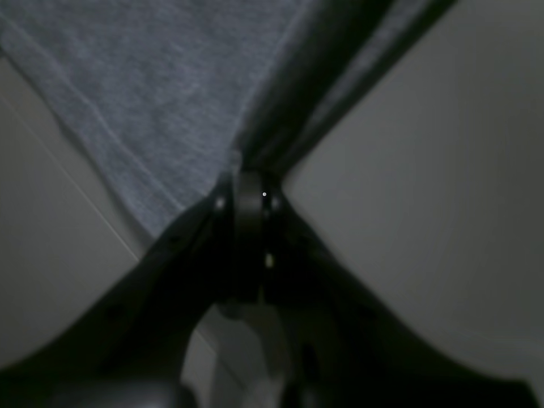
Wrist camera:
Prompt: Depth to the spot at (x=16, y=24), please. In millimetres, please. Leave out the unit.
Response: 171

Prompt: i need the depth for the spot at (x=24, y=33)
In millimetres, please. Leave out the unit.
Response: 168

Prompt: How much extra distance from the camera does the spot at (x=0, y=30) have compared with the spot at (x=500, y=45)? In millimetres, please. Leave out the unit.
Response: 100

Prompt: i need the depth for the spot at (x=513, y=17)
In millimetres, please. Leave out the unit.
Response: 76

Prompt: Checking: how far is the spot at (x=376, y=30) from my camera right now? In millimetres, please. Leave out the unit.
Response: 87

